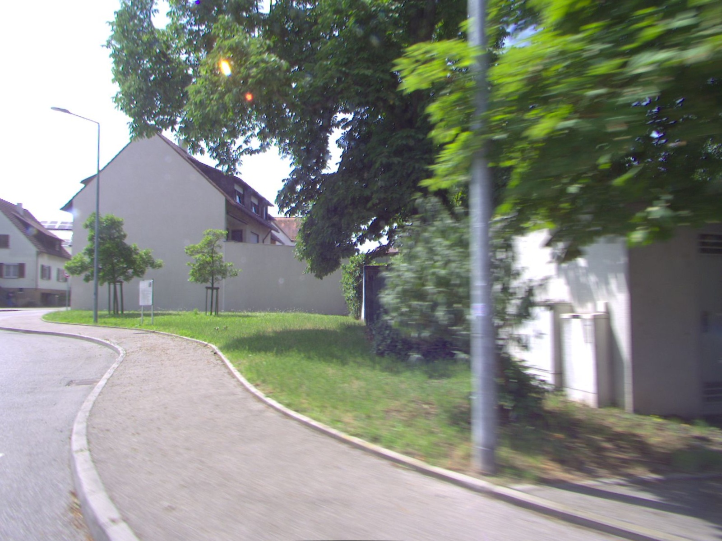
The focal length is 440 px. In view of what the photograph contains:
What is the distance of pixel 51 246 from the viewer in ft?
148

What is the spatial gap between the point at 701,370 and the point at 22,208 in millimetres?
56848

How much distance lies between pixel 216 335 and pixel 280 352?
139 inches

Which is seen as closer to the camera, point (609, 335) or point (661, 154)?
point (661, 154)

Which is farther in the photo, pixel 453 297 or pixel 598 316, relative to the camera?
pixel 598 316

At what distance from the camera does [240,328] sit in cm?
1249

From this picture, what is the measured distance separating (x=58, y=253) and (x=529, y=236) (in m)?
53.8

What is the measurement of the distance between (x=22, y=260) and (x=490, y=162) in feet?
166

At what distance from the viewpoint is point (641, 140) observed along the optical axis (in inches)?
102

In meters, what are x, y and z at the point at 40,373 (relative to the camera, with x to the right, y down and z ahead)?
(-5.69, 1.77, 7.67)

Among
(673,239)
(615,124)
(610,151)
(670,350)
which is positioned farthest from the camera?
(670,350)

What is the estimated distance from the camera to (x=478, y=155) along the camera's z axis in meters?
3.32

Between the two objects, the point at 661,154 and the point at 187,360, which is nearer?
the point at 661,154

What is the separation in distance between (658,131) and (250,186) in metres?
30.5

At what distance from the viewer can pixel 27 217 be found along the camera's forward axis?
44972mm

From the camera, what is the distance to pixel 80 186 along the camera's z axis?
2764 centimetres

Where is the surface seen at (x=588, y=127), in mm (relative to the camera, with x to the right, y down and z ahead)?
(1244, -755, 2486)

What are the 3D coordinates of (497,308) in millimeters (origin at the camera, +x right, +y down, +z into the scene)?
(1000, 271, 3296)

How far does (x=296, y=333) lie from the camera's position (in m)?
11.8

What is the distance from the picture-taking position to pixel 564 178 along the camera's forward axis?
9.76 ft

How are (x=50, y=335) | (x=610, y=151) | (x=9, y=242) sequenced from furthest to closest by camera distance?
(x=9, y=242) → (x=50, y=335) → (x=610, y=151)

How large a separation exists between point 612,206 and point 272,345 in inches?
299

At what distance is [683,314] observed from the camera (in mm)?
5118
